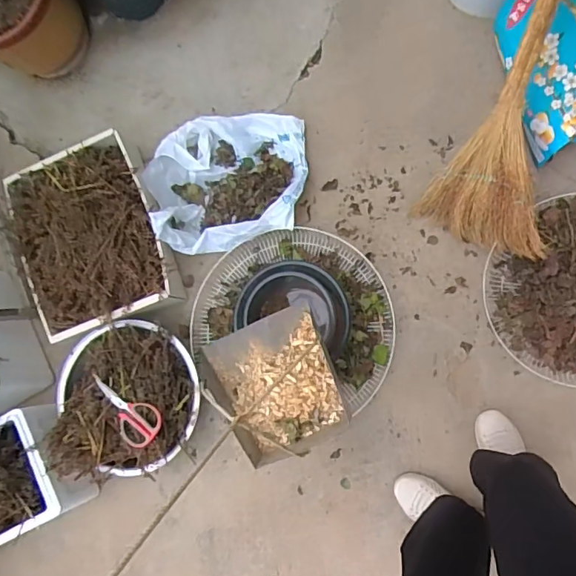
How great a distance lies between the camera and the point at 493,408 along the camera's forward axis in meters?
1.09

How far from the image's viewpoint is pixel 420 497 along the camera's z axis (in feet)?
3.47

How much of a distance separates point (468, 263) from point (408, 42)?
1.898 feet

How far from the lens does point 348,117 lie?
1264 millimetres

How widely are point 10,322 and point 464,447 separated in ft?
3.67

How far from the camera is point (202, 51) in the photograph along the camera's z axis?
1337 mm

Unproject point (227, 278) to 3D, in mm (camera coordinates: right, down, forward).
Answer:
(-142, -22, 1248)

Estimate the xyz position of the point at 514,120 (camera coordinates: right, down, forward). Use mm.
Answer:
(461, -339, 989)

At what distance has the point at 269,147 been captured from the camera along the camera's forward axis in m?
1.28

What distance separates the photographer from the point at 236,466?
1192 millimetres

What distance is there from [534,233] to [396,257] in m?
0.31

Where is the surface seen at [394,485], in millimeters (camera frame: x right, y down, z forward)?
(241, 443, 1086)

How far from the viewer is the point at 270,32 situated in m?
1.29

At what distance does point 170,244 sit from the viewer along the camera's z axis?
1.23m

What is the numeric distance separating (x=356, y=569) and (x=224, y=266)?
0.77 metres

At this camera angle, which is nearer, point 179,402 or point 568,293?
point 568,293

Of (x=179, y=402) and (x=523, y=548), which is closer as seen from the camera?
(x=523, y=548)

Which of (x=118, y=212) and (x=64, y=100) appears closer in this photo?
(x=118, y=212)

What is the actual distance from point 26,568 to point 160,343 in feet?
2.27

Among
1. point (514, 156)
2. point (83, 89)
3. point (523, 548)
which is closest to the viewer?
point (523, 548)

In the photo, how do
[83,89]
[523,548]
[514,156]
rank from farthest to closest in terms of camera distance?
[83,89] → [514,156] → [523,548]

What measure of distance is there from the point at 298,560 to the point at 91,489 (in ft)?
1.71

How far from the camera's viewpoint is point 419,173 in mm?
1194
